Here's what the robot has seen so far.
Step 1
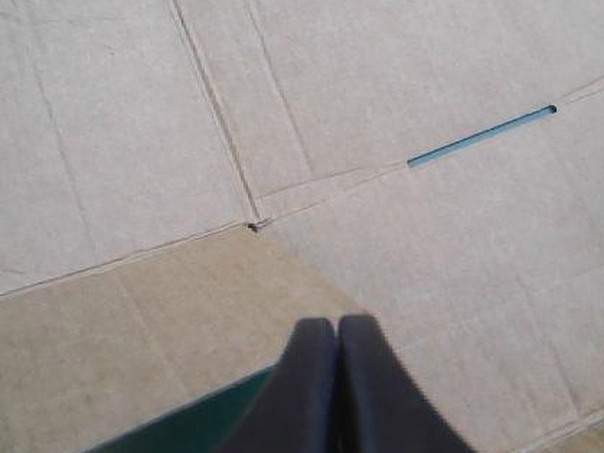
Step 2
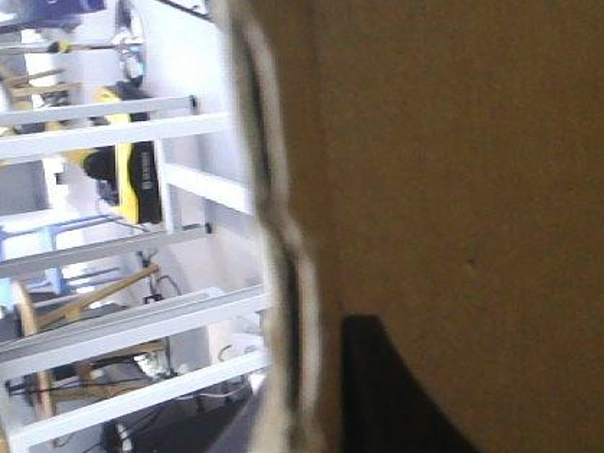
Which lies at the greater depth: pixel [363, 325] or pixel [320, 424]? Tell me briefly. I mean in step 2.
Pixel [363, 325], by depth.

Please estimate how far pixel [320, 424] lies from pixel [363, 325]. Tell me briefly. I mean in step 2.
About 3 centimeters apart.

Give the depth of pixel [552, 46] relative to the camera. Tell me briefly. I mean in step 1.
26 centimeters from the camera.

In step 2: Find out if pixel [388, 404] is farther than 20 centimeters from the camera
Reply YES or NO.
NO

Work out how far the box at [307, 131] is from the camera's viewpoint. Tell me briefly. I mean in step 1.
Close to 25 centimeters.

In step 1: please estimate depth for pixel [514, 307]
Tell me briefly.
That's 24 centimeters.

